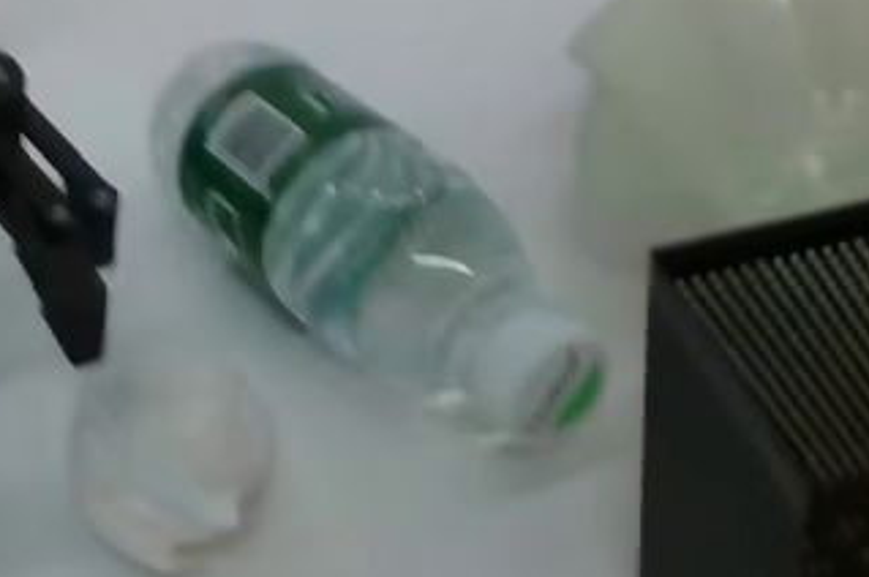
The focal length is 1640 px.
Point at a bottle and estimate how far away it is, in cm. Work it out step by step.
Location: (347, 224)
Edges: (314, 335), (443, 163)
Size in pixels = sqrt((443 - 314)^2 + (335 - 163)^2) = 215 px
True size ≈ 5.9 cm
Depth = focal length * true size / size in pixels = 1640 * 5.9 / 215 = 45.0 cm
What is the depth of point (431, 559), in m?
0.41
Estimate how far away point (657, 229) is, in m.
0.50
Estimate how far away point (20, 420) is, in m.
0.47
